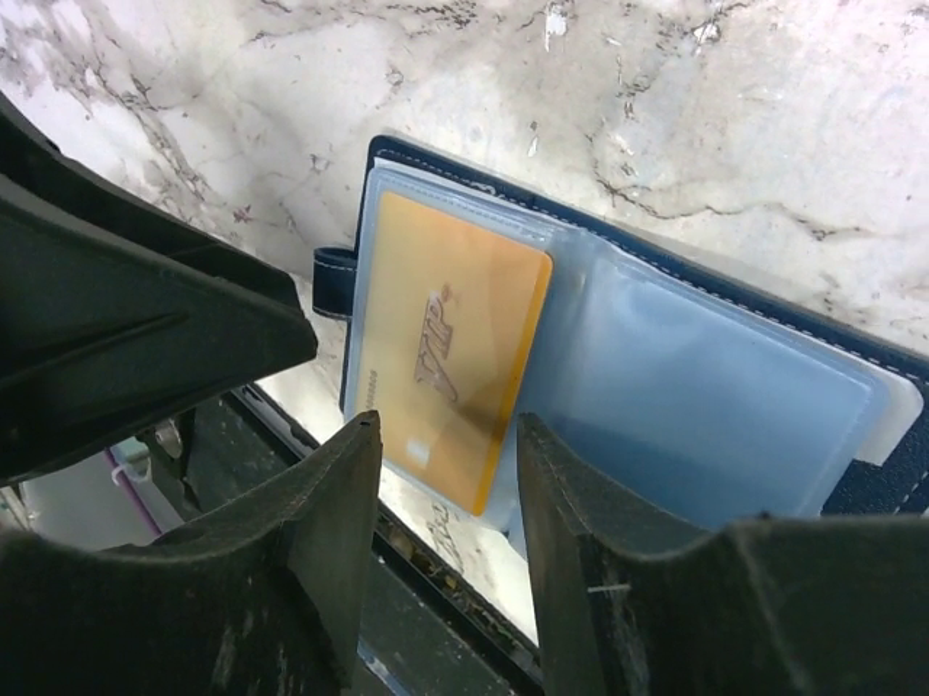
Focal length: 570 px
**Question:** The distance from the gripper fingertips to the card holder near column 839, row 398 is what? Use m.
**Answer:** 0.088

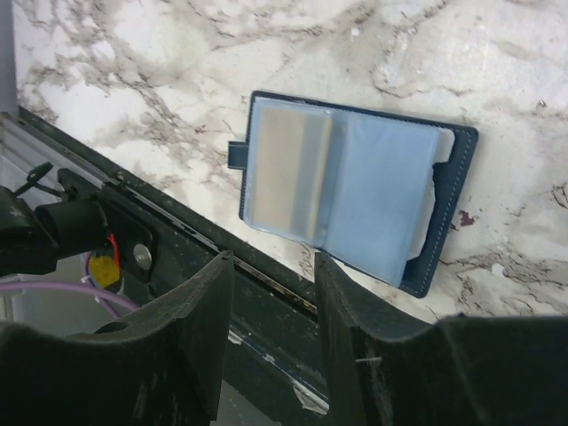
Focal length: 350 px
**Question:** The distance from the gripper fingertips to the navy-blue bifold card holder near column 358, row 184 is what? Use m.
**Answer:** 0.092

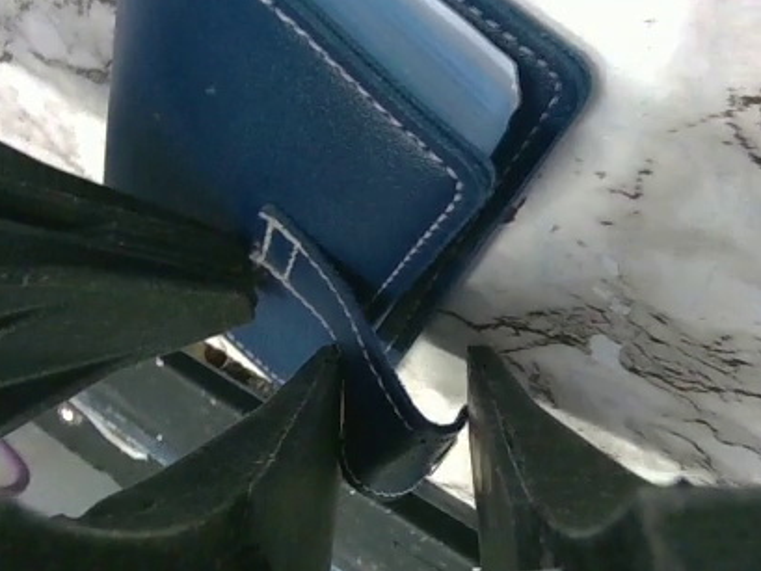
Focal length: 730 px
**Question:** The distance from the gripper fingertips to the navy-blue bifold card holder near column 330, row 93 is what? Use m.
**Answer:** 0.066

